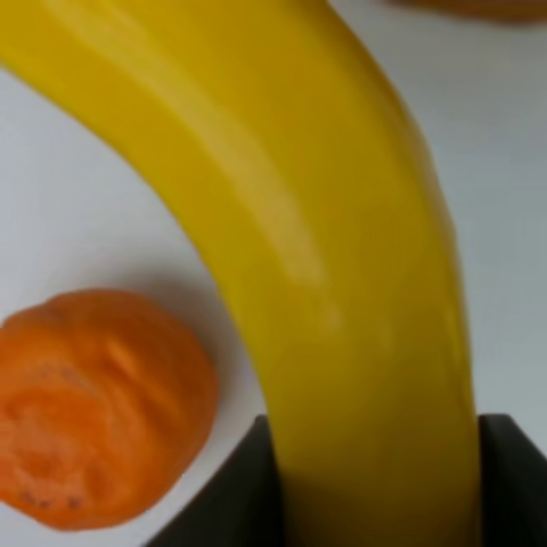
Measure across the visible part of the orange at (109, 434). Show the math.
True span ≈ 7.1 cm
Edge pixels: (109, 290), (109, 525)
Apparent span = 525 - 290 = 235 px
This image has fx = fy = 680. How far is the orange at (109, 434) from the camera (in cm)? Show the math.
Depth = focal length * true span / apparent span = 680 * 7.1 / 235 = 20.5 cm
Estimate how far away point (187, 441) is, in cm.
21.5
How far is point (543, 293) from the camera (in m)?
0.240
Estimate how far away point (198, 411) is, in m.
0.219
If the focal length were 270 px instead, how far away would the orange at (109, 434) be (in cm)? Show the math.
Depth = focal length * true span / apparent span = 270 * 7.1 / 235 = 8.2 cm
